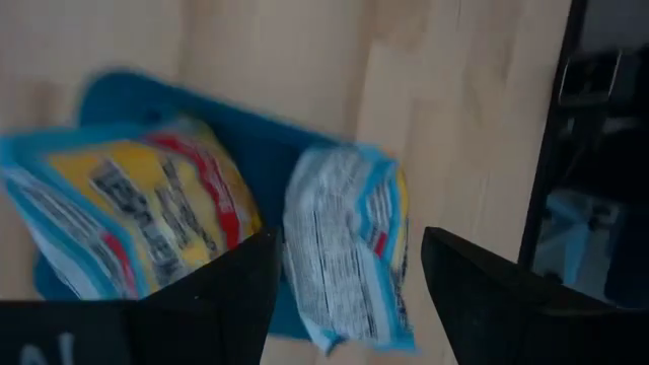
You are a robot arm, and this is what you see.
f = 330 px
> is the blue bin at (125,96) left of your jaws? Return a boolean.
true
> With a reach of 8in from the fingertips, would the gripper be unable to touch the packet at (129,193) without moving the arm? Return a boolean.
false
> On the screen, to get to the blue bin at (125,96), which vertical direction does the packet need to take?
up
